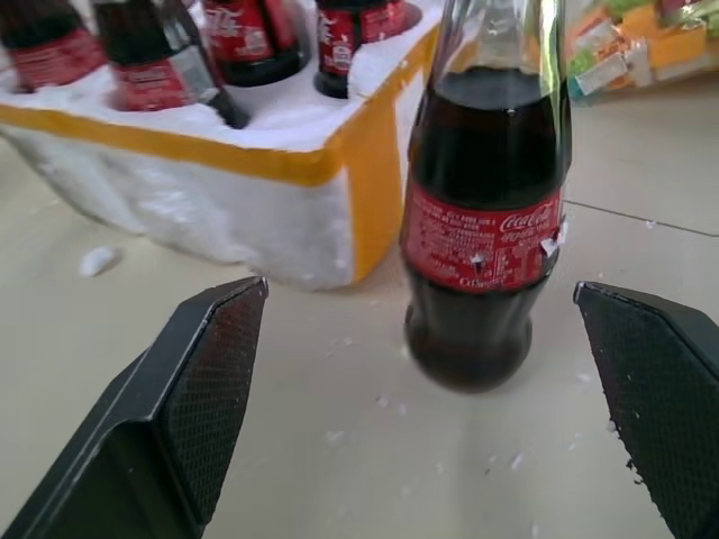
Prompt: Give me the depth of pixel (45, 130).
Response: Roughly 0.233m from the viewpoint.

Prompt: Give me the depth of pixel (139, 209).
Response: Roughly 0.254m from the viewpoint.

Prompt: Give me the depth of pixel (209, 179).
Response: Roughly 0.202m from the viewpoint.

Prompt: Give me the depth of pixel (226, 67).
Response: Roughly 0.266m from the viewpoint.

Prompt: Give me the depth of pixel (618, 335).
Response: Roughly 0.086m from the viewpoint.

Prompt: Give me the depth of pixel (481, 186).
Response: Roughly 0.125m from the viewpoint.

